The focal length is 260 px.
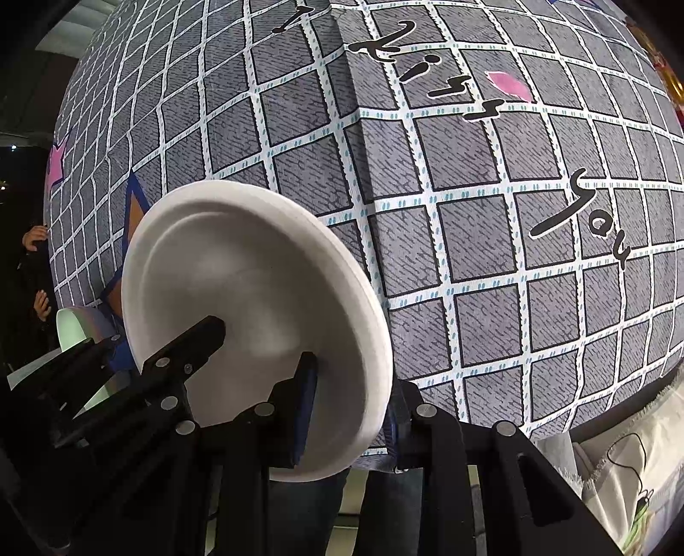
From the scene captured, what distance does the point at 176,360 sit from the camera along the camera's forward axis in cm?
9.1

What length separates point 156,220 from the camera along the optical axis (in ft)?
0.271

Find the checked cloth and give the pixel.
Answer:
[470,240]

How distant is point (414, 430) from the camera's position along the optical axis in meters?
0.072

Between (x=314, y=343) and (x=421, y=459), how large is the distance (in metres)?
0.072

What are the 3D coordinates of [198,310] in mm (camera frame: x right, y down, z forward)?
(-80, 11, 128)

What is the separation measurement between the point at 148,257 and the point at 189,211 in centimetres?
3.8

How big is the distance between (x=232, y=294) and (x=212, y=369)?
0.045 meters

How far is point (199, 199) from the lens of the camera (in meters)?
0.075

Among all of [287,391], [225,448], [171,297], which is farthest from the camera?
[171,297]

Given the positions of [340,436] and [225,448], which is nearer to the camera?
[225,448]

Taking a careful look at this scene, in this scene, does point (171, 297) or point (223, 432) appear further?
point (171, 297)

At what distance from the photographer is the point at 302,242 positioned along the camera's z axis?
70 millimetres

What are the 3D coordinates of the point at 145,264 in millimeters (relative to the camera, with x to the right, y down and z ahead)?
(-93, -12, 97)

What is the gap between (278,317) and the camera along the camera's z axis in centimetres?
12.7

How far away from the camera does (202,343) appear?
0.360 ft

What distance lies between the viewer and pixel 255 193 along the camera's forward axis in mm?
71

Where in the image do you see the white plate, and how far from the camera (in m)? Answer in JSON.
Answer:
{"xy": [257, 300], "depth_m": 0.127}

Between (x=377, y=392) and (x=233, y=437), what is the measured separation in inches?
1.86
